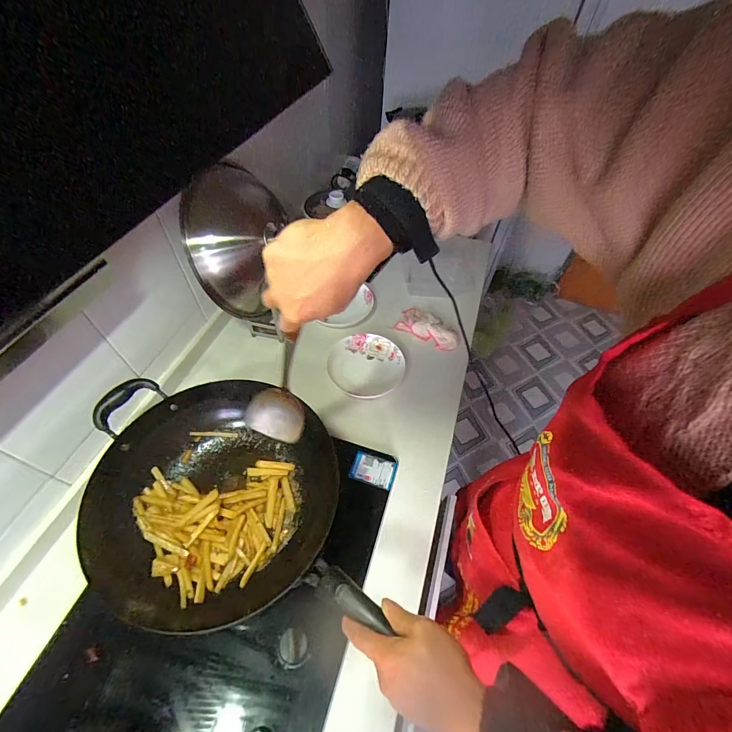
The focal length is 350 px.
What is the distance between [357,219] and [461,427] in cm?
150.0

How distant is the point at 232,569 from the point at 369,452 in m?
0.300

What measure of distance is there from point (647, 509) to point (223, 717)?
58.3 centimetres

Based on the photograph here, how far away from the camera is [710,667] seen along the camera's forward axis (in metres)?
0.182

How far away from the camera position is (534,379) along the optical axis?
1911 mm

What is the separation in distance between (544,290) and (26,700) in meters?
2.475

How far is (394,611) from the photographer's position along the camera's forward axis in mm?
380

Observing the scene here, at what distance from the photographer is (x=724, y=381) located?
0.195 meters

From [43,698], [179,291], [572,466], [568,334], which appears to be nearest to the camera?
[572,466]

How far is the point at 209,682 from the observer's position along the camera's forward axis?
494 millimetres

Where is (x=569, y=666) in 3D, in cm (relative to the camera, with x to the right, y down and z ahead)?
(21.3, 31.4, 36.9)

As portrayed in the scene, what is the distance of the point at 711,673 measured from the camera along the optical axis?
0.596 ft

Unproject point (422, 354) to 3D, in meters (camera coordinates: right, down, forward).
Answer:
(0.139, -0.028, 0.876)

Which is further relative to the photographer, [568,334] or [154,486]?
[568,334]

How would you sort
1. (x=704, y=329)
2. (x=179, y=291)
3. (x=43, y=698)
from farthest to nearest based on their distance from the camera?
1. (x=179, y=291)
2. (x=43, y=698)
3. (x=704, y=329)

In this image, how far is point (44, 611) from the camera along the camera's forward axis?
55.5cm

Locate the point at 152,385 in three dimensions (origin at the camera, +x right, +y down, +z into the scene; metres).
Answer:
(-0.348, 0.032, 0.574)

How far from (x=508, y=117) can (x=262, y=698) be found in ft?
2.391

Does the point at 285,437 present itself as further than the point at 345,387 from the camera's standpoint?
No

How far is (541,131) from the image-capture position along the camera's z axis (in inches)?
11.32

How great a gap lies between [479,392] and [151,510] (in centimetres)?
155.2

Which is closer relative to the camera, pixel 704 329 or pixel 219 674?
pixel 704 329

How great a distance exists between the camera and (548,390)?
1873mm
